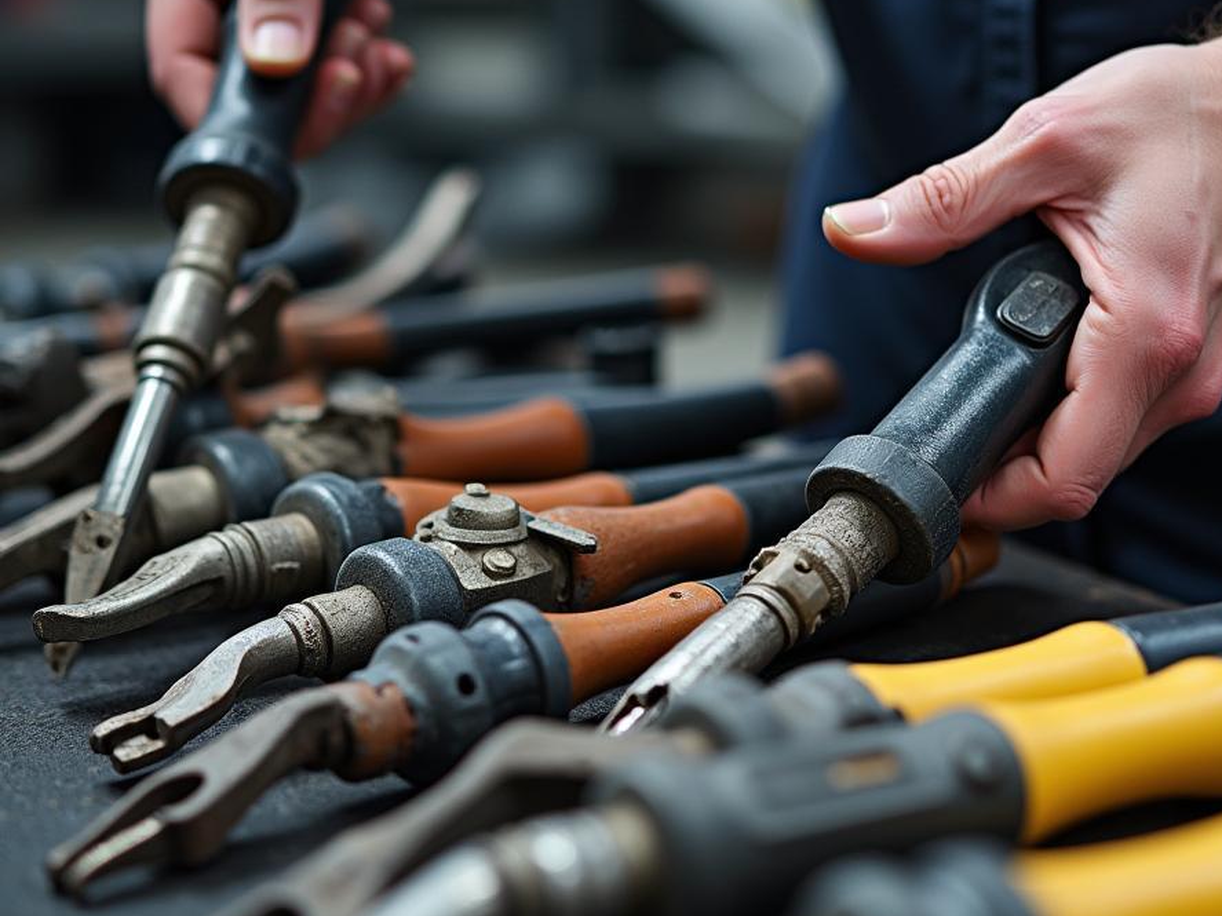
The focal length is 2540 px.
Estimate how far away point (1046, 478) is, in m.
0.735
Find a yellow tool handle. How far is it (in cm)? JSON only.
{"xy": [1195, 904], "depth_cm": 52.7}
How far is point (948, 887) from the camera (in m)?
0.509
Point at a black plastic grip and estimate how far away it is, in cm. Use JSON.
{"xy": [810, 814], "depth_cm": 53.5}
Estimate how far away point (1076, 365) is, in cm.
73.1
